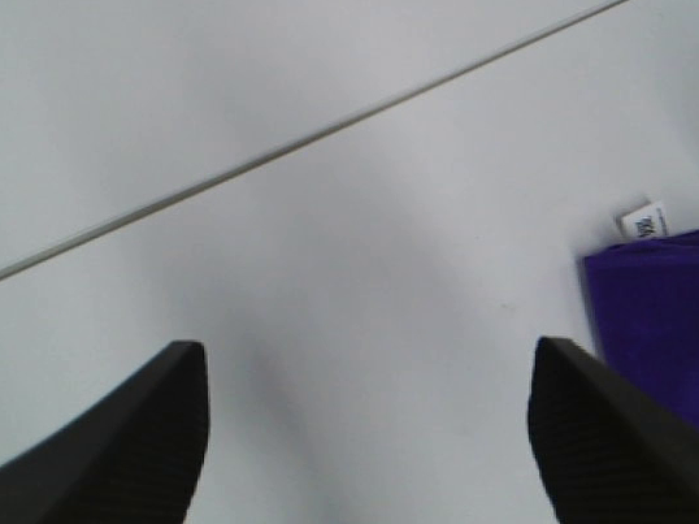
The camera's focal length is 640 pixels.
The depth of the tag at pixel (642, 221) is 0.357m.
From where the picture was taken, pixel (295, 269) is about 0.346m away.
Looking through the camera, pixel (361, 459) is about 0.325m away.
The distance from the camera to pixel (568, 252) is 0.353m.
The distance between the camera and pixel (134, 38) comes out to 0.373m.
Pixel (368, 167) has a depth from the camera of 0.361m.
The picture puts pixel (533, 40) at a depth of 0.389m.
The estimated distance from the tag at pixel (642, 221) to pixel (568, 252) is 0.047m.
